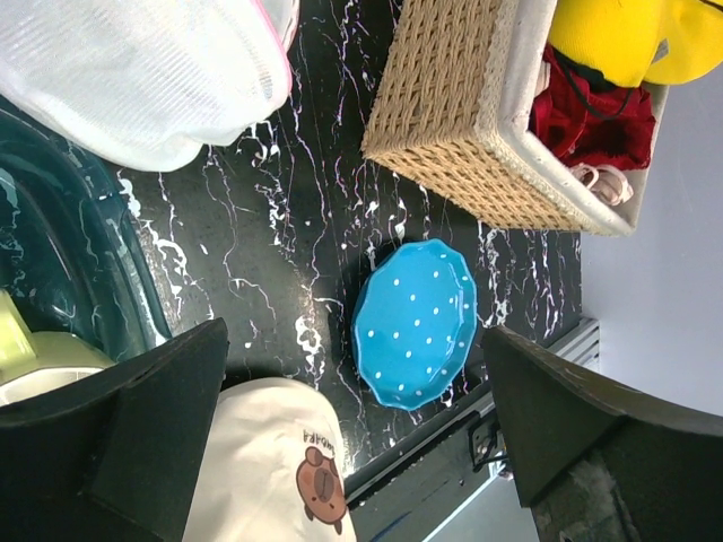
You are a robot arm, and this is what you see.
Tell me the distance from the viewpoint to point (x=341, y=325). 462 millimetres
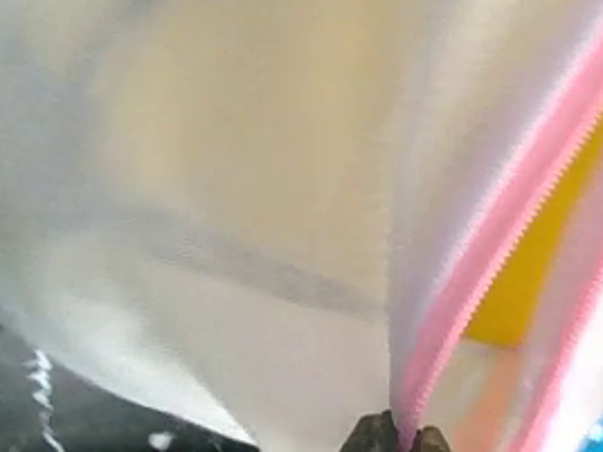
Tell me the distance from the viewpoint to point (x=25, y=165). 201 millimetres
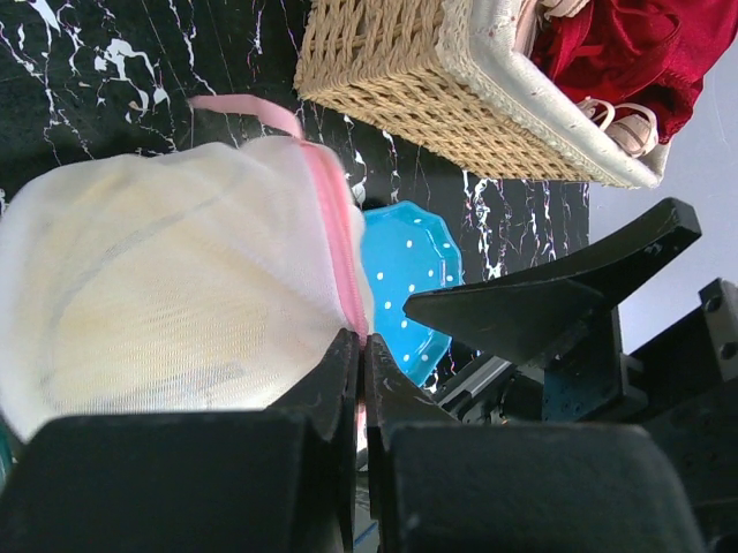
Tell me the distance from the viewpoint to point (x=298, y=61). 331 millimetres
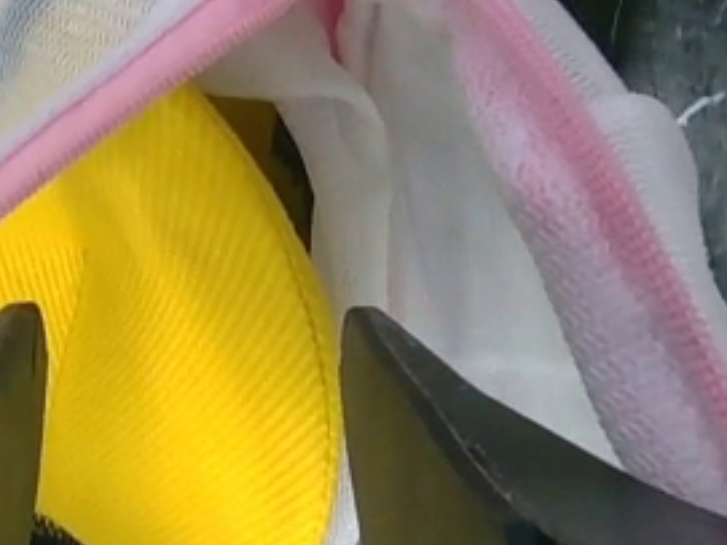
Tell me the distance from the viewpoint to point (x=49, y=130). 125 millimetres
